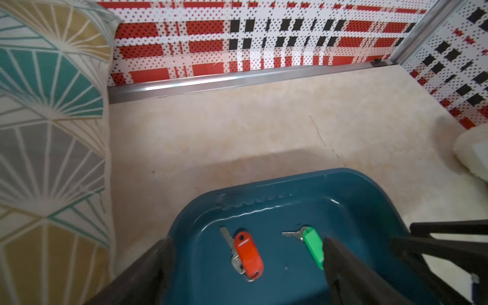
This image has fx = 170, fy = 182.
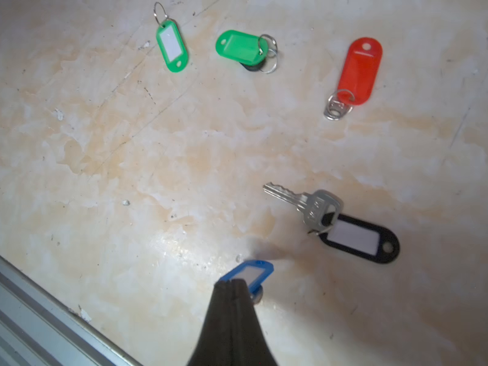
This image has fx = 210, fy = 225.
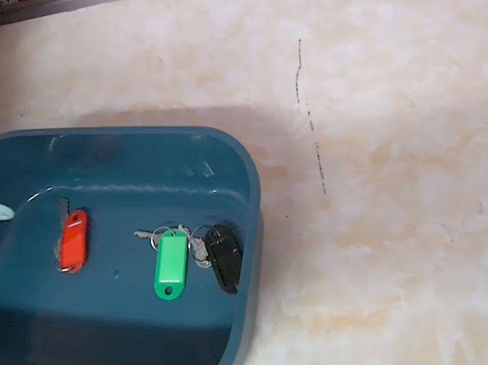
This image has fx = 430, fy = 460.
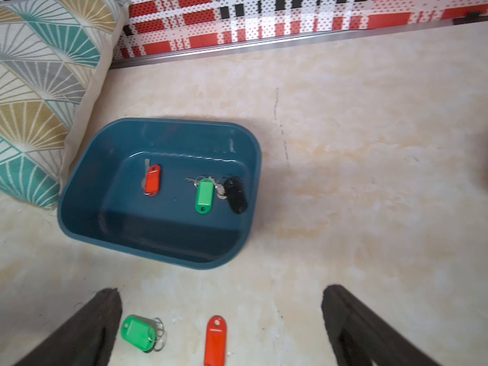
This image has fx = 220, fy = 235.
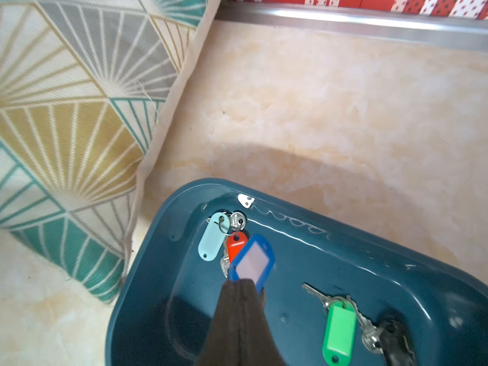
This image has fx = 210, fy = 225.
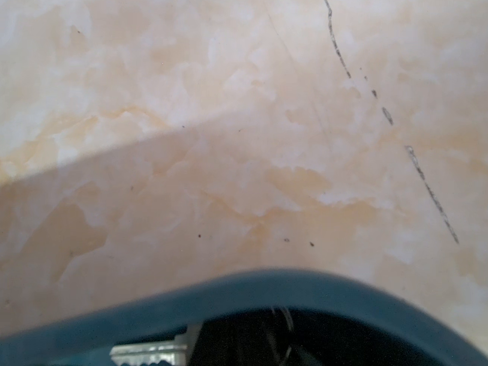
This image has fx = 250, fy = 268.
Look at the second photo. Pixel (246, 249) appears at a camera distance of 15.6 cm.
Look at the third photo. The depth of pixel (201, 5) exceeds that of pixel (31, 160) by 8.7 cm.
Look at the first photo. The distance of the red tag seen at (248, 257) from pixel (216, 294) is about 4.7 cm.
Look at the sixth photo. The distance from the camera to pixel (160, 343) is 10.3 cm.
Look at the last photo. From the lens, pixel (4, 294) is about 11.3 cm away.
